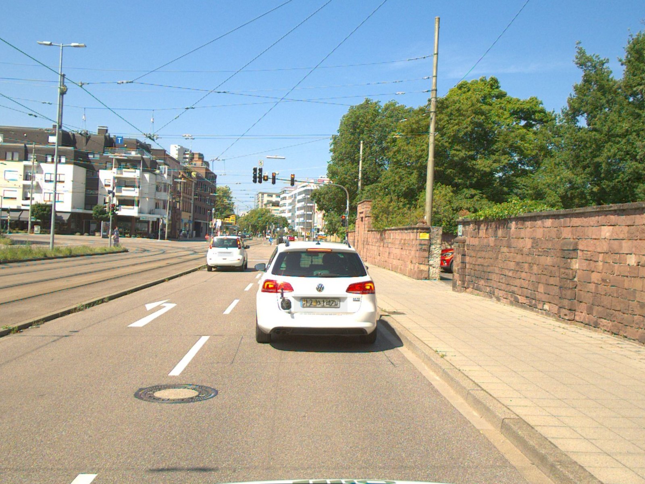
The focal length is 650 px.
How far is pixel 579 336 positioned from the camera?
994cm

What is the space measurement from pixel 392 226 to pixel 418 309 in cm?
1909

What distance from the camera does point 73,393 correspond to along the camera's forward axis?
6276 millimetres

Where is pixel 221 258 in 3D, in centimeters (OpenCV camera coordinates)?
(-453, 69, 2894)

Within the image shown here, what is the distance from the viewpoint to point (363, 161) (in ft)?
193

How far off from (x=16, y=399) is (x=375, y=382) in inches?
140

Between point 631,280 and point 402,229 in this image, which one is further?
point 402,229

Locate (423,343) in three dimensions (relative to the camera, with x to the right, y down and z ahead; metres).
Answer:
(1.39, 1.32, 8.95)

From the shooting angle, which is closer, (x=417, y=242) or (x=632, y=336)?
(x=632, y=336)

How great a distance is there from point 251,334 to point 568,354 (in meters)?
4.72

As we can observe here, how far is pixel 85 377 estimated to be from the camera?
6.95m

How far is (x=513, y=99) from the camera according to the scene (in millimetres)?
54795

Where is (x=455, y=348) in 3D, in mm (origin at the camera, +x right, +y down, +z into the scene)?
(1722, 1319, 8482)

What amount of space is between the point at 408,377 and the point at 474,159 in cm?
4274

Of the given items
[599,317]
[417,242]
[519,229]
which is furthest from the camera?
[417,242]

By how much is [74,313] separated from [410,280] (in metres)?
13.9

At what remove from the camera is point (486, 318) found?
12.0 meters

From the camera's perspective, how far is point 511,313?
1292cm

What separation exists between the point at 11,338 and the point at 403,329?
5943 mm

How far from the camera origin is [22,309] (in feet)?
40.9

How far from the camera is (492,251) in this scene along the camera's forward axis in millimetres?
16622

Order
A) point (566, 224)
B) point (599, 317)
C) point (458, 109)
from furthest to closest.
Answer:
point (458, 109), point (566, 224), point (599, 317)

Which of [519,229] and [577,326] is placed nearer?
[577,326]
